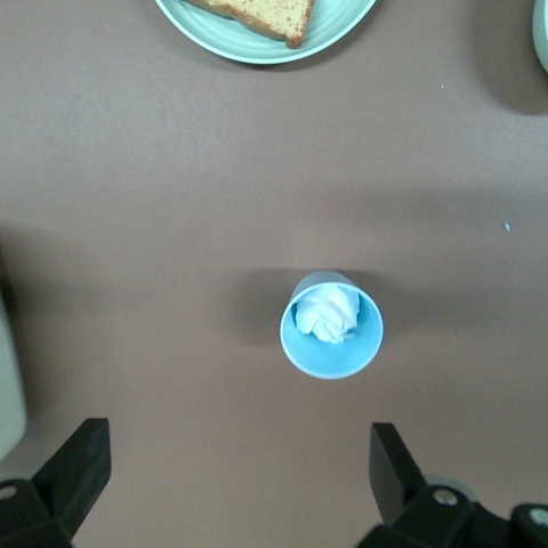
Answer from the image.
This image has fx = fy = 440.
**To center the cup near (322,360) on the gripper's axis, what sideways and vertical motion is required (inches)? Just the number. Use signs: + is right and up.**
(2.1, -0.9)

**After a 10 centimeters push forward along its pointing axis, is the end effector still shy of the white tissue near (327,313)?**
Yes

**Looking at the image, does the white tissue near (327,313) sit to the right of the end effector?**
Yes

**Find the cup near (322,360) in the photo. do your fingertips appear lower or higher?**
Lower

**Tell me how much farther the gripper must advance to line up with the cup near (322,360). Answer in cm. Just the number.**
19.8

